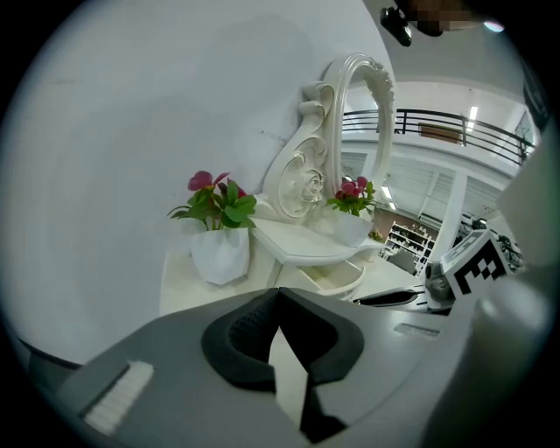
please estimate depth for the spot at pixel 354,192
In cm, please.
Approx. 25.4 centimeters.
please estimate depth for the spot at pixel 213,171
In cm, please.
Approx. 18.8 centimeters.
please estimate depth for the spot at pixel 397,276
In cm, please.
Approx. 44.5 centimeters.
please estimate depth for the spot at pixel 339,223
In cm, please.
Approx. 27.7 centimeters.
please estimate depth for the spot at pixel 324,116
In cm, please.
Approx. 21.9 centimeters.
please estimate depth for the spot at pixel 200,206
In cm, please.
Approx. 13.2 centimeters.
